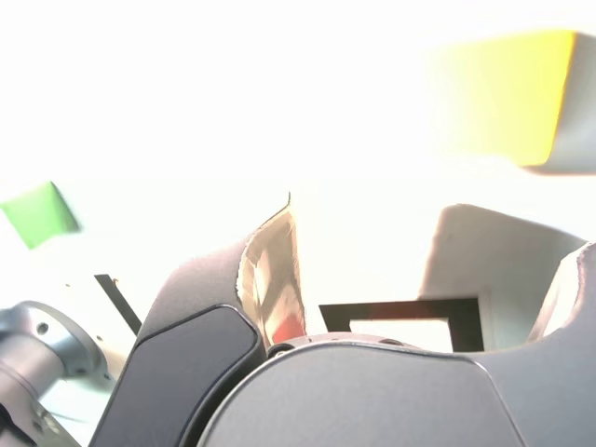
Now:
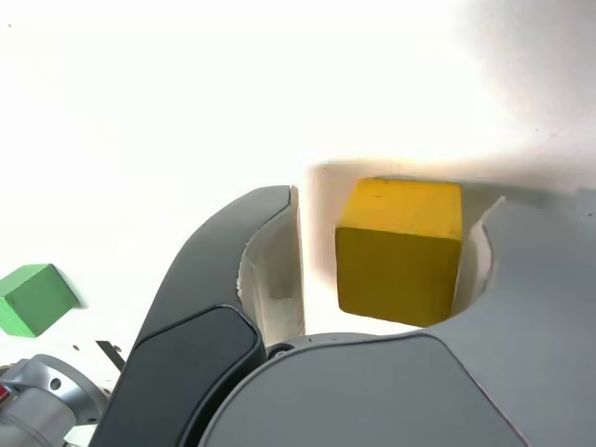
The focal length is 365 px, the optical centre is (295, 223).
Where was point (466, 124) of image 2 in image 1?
out of view
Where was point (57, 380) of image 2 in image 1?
[44, 324]
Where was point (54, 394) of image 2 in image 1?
[40, 339]
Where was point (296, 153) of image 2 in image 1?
out of view
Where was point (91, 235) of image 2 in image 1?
[100, 134]
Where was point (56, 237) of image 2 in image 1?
[57, 142]
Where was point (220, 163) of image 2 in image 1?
[263, 20]
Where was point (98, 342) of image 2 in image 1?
[96, 276]
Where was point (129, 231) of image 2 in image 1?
[146, 123]
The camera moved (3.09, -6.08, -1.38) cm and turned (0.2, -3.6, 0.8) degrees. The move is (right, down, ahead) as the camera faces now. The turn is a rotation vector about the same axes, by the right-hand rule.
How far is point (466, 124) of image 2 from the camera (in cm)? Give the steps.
In image 1: out of view, so can't triangulate
Estimated depth ≈ 12.9 cm
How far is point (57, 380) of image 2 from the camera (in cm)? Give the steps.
In image 1: (44, 324)
Lens distortion: small
Corrected for the turn = (44, 324) rotated by (-0.2, 3.6, -0.8) degrees = (78, 325)
Parallax in y = 325 - 380 = -55 px
Pixels from centre = 325 - 223 = 102 px
Depth = (focal length · move down - pixels from centre · move ahead) / parallax = (365 · (-6.08) - 102 · (-1.38)) / (-55) = (-2219.2 - (-140.76)) / (-55) = -2078.44 / (-55) = 37.8 cm
